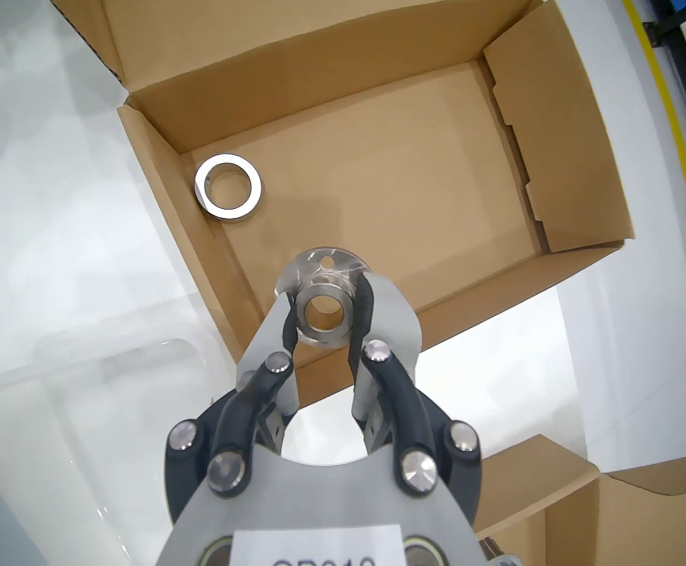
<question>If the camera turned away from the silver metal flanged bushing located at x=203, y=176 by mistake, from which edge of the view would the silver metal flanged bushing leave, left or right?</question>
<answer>left</answer>
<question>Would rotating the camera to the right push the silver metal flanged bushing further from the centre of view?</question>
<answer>yes</answer>
